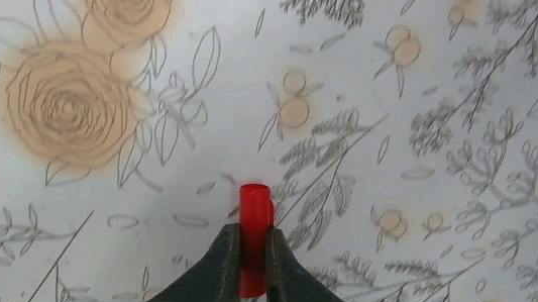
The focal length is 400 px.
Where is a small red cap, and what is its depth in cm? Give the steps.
Location: (256, 204)
Edge pixels: (256, 184), (256, 298)
Apparent size = 298 − 184 = 114 px
Actual size ≈ 4.3 cm
Distance = focal length × actual size ÷ apparent size = 400 × 4.3 ÷ 114 = 15.1 cm
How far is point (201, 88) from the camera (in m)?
0.138
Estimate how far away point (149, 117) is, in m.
0.138
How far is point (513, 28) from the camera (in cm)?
15.0
